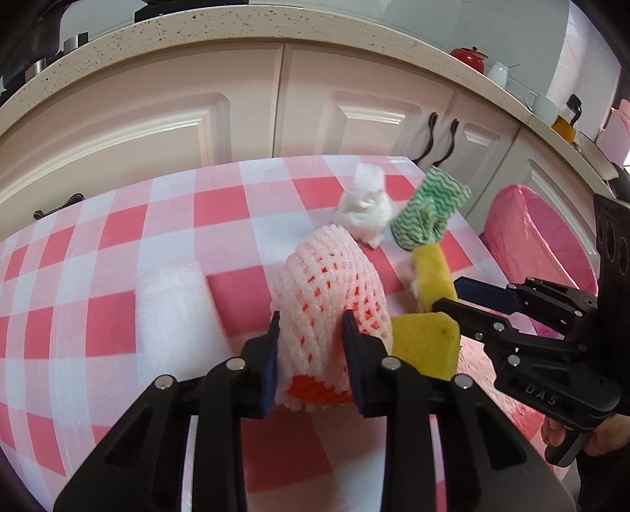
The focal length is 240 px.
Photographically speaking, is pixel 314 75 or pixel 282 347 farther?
pixel 314 75

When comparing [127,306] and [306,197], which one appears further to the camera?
[306,197]

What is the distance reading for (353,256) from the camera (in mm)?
142

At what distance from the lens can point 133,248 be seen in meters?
0.184

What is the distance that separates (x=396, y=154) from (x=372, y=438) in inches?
16.10

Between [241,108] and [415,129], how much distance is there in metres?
0.283

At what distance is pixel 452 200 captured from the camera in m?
0.193

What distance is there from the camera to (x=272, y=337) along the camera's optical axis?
0.323 ft

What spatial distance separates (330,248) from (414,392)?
91mm

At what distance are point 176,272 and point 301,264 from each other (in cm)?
9.4

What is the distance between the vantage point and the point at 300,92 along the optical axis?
0.250 m

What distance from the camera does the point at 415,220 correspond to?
0.208m

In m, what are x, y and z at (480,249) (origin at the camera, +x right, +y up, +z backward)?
(0.216, 0.012, -0.261)

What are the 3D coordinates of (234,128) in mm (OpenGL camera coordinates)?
(-100, 164, -262)

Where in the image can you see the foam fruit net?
(330, 291)

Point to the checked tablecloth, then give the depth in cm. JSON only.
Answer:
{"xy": [118, 283], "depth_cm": 16.1}

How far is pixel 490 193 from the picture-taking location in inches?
21.04

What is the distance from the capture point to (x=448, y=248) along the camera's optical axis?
0.249m

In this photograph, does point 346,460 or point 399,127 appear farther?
point 399,127
